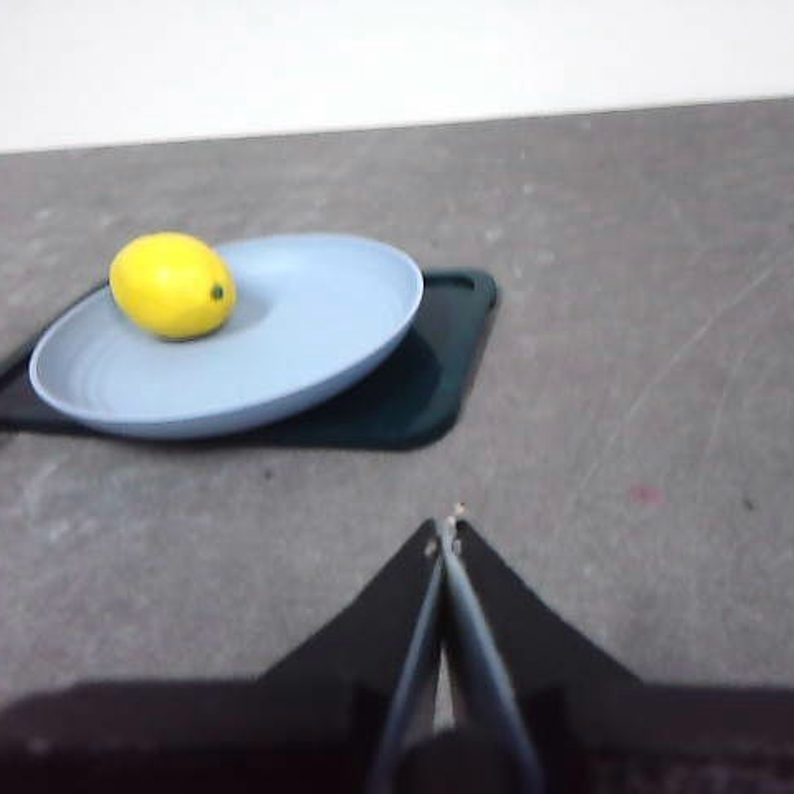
1. Planning a pinch grasp: is the lemon narrower than the 4cm finger gap? Reply YES or NO.
NO
2. So how far away from us is the light blue plate in this picture?
42.8cm
3. Tell me the distance between the camera and the black tray.
34.8cm
